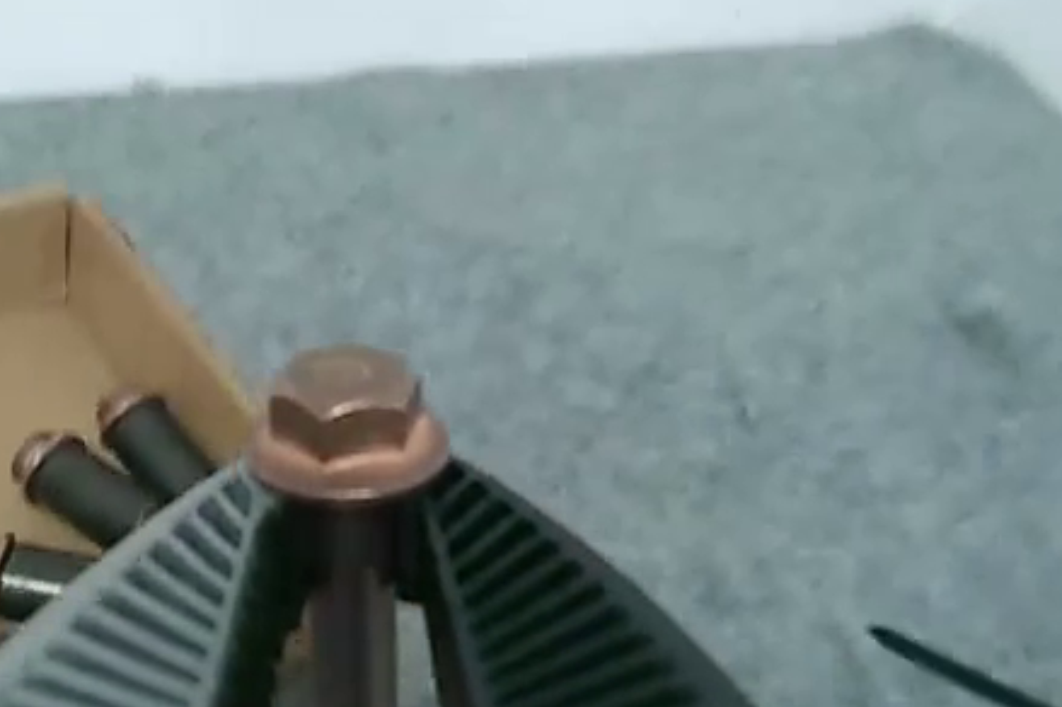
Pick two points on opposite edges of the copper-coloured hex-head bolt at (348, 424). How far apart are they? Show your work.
Real size ≈ 1.8 cm
Edges: (348, 345), (348, 502)
Apparent size = 502 - 345 = 157 px
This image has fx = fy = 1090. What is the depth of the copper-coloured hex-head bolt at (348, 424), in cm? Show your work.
Distance from the camera = focal length · real size / apparent size = 1090 · 1.8 / 157 = 12.5 cm
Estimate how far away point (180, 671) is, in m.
0.089
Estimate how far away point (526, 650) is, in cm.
9.3
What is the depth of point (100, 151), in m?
0.448
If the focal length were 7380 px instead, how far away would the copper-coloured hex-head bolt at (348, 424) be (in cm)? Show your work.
Distance from the camera = focal length · real size / apparent size = 7380 · 1.8 / 157 = 84.6 cm
